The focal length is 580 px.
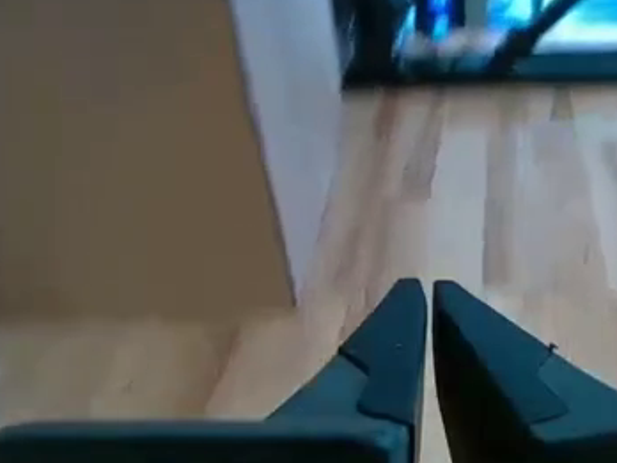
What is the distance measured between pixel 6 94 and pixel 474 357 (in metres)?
0.314

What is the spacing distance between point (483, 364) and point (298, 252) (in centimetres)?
33.7

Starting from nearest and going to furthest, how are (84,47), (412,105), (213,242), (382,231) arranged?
(84,47), (213,242), (382,231), (412,105)

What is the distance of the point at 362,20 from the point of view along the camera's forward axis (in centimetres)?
63.4

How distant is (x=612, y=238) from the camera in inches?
15.99

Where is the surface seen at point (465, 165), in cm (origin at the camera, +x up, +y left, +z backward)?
(6.1, -14.6, -51.6)

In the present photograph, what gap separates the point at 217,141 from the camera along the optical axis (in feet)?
1.053

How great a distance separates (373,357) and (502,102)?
592mm

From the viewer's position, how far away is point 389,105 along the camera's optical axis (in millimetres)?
637

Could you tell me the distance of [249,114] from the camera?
30.7cm

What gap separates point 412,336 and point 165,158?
0.276m

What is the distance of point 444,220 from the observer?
1.502ft

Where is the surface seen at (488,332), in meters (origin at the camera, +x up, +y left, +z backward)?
(-0.014, -0.025, -0.079)

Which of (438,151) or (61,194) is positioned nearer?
(61,194)

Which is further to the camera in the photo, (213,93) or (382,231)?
(382,231)

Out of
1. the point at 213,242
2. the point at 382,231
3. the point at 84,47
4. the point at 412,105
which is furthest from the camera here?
the point at 412,105

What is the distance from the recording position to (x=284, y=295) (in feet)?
1.309

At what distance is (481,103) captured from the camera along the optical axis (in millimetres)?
609

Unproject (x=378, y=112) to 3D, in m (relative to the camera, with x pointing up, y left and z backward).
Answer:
(0.132, -0.079, -0.629)

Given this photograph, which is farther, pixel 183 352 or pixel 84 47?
pixel 183 352

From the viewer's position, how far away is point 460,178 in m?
0.502

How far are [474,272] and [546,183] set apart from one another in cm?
13.0

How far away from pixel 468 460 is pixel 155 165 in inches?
11.34
